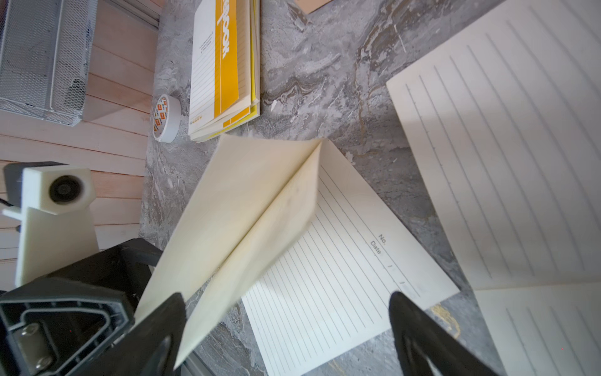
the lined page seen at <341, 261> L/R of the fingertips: right
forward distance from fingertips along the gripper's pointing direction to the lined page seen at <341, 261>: 7.3 centimetres
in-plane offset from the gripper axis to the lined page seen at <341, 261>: right by 4.4 centimetres, then down by 4.8 centimetres
